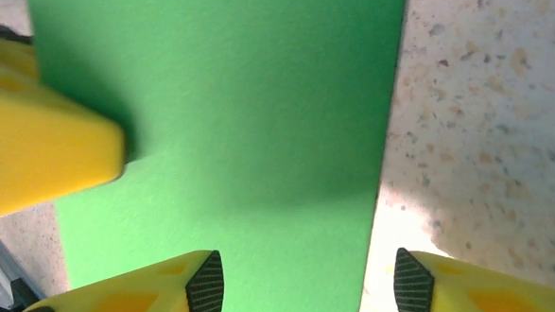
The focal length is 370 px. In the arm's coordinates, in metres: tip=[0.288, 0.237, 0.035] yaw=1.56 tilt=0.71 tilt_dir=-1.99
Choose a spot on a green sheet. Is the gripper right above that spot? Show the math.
Green sheet: at (232, 27)
Spot straight below the gripper: (361, 232)
Offset right in the picture ≈ -0.028 m
Offset up in the picture ≈ 0.061 m
Picture right, in the arm's axes = (cos(yaw), sin(yaw)) = (cos(1.56), sin(1.56)) = (0.011, 1.000)
Picture up, in the arm's axes = (-sin(yaw), cos(yaw)) = (-1.000, 0.011)
Move = offset right * picture right + offset up * picture up = -0.028 * (0.011, 1.000) + 0.061 * (-1.000, 0.011) = (-0.061, -0.027) m
Goal = tip + move = (0.288, 0.237) + (-0.061, -0.027) = (0.227, 0.210) m
Distance to move = sqrt((-0.061)^2 + (-0.027)^2) = 0.067 m
Lined up (within 0.02 m)? 0.067 >= 0.02, so no
